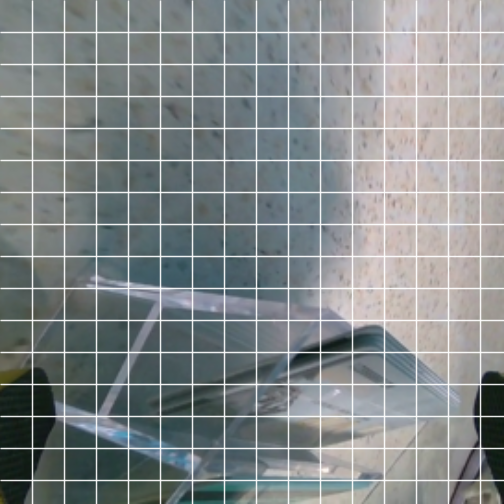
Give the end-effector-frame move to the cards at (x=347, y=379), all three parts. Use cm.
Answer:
right: 1.8 cm / up: 0.3 cm / forward: 0.1 cm
